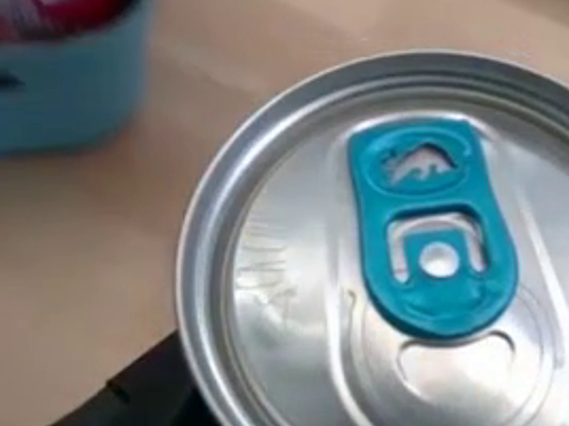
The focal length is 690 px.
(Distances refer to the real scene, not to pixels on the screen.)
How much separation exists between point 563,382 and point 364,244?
1.01 inches

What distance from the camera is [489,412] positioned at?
0.223ft

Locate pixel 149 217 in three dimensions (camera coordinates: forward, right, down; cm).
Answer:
(29.7, -5.5, 0.2)

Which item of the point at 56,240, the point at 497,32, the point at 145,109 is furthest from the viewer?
the point at 497,32

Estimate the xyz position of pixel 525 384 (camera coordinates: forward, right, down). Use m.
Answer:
(0.069, 0.025, 0.018)

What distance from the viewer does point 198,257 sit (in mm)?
79

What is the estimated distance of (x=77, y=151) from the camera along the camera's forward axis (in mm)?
309

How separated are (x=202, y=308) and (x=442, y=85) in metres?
0.040

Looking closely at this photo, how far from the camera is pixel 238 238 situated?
0.080m

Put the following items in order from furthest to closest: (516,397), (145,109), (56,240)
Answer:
1. (145,109)
2. (56,240)
3. (516,397)

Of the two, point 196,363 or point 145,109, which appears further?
point 145,109

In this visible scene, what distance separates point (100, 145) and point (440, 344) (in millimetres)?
262

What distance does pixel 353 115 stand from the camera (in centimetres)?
8.5

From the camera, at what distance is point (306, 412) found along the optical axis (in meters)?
0.070

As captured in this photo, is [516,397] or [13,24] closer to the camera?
[516,397]

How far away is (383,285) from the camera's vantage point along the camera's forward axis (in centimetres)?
7.3

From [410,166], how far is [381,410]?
29 millimetres

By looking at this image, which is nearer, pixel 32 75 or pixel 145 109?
pixel 32 75

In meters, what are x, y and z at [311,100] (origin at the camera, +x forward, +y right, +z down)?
(0.086, 0.003, -0.014)

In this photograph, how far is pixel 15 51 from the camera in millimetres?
234

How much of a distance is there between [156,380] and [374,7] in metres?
0.316

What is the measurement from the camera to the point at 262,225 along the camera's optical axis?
3.17 inches
